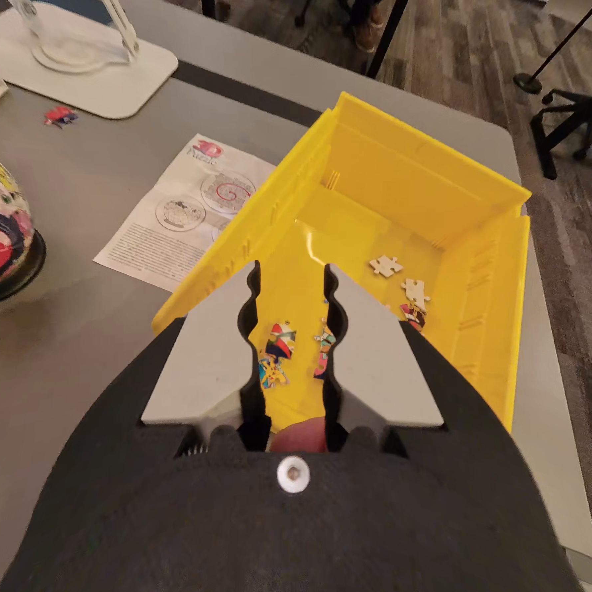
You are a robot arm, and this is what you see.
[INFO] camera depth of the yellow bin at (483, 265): 0.260 meters
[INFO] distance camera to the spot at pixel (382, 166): 0.298 meters
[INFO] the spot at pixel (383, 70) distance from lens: 1.846 meters
